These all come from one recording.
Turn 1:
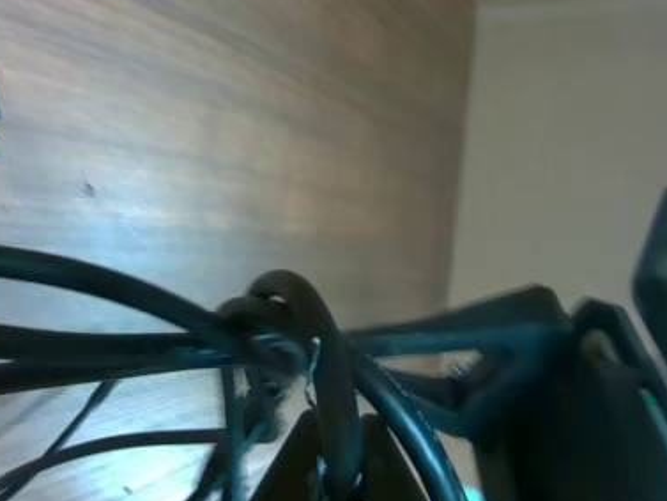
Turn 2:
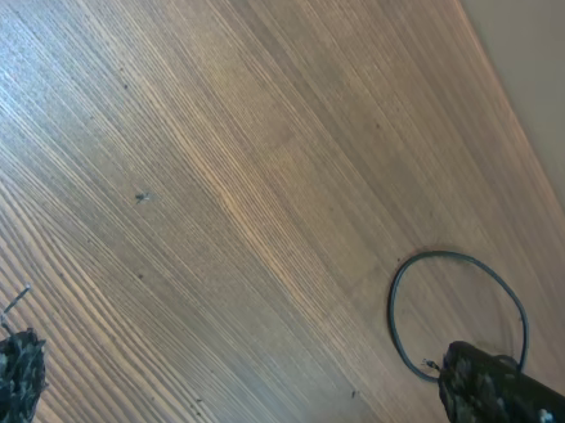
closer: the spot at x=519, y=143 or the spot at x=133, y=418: the spot at x=133, y=418
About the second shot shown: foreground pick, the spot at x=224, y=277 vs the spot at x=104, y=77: the spot at x=104, y=77
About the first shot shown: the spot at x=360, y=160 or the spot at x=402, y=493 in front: the spot at x=402, y=493
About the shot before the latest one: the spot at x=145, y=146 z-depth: 41.4 centimetres
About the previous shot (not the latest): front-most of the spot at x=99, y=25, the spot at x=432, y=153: the spot at x=99, y=25
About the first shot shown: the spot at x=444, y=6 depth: 82.1 centimetres
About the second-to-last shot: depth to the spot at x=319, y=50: 57.5 centimetres
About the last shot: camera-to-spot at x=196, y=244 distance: 35.9 centimetres
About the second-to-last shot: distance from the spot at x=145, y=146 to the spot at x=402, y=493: 39.0 centimetres
